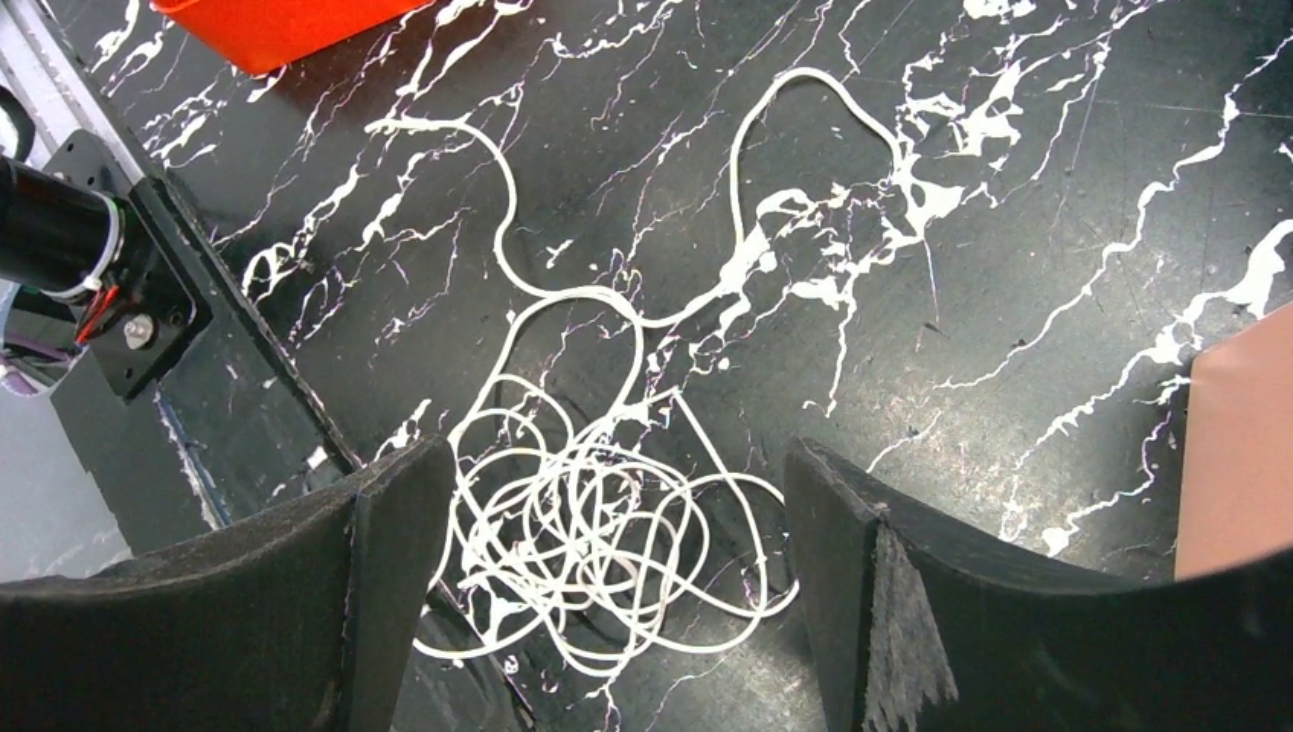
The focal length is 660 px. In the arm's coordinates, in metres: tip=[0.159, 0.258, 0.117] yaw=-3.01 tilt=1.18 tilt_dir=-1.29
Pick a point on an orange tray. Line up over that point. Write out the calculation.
Orange tray: pixel (263, 31)
Where the gripper would land: (722, 493)
Gap right in the picture ≈ -0.235 m
Gap up in the picture ≈ 0.254 m
Picture right, in the arm's axes = (cos(yaw), sin(yaw)) = (cos(-3.01), sin(-3.01)) = (-0.991, -0.131)
Picture up, in the arm's axes = (-sin(yaw), cos(yaw)) = (0.131, -0.991)
Move = gap right * picture right + gap up * picture up = -0.235 * (-0.991, -0.131) + 0.254 * (0.131, -0.991) = (0.266, -0.221) m
New position = tip + move = (0.159, 0.258) + (0.266, -0.221) = (0.425, 0.037) m
Distance to move = sqrt(0.266^2 + (-0.221)^2) = 0.346 m
Lined up before the move (within 0.02 m)? 0.346 >= 0.02, so no
